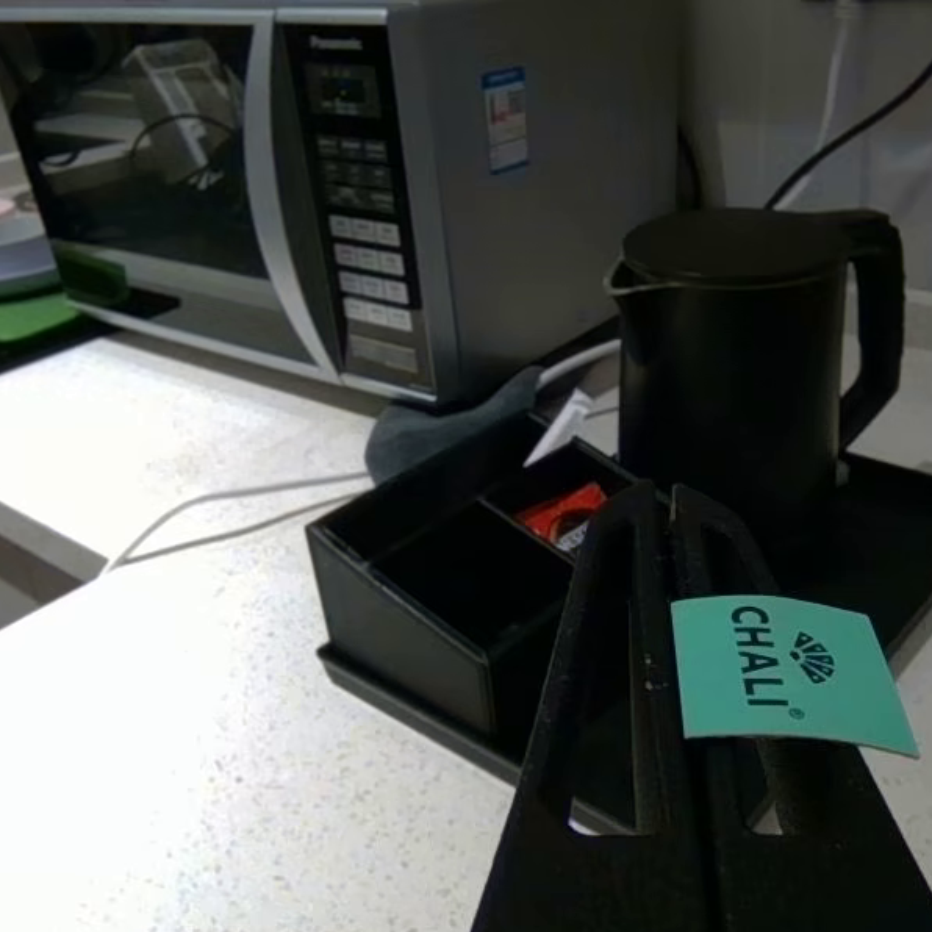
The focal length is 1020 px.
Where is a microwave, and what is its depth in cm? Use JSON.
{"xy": [349, 182], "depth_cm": 65.5}
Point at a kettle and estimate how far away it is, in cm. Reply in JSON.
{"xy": [738, 427], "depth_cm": 52.2}
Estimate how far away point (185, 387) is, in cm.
84.1
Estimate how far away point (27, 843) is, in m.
0.45
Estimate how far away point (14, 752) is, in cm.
49.2
